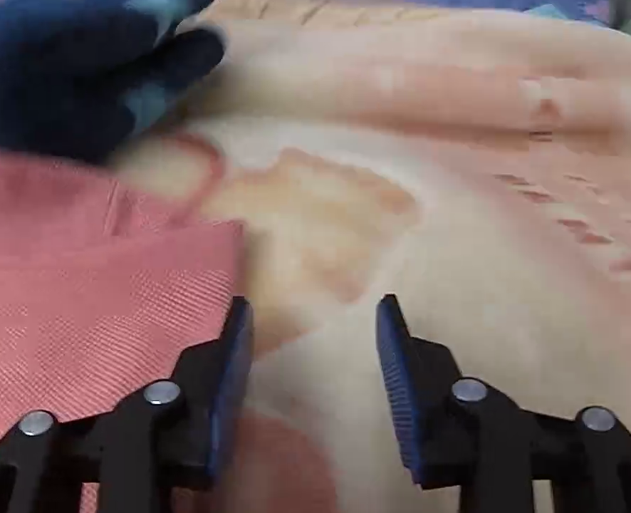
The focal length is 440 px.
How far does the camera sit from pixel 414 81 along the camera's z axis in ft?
1.027

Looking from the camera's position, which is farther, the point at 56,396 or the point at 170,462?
the point at 56,396

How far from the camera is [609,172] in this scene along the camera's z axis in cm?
32.7

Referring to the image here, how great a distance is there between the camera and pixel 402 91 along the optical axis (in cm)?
30.9

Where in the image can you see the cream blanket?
(538,190)

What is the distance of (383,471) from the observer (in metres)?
0.107

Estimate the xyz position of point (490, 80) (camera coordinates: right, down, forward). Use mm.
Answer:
(148, -144, 324)

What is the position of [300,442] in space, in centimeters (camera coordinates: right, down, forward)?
(-0.4, 5.1, 11.3)

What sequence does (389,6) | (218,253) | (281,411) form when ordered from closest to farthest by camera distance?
(281,411) < (218,253) < (389,6)

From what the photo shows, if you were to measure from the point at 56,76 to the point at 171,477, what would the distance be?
0.145 meters

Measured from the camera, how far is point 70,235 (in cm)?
13.9

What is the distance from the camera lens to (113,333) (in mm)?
111

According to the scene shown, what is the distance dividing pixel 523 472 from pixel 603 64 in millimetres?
468

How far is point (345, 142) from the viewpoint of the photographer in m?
0.253

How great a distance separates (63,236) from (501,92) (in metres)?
0.332

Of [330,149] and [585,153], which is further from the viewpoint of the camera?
[585,153]

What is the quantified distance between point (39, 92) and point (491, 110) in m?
0.315

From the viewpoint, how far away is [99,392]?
98 mm
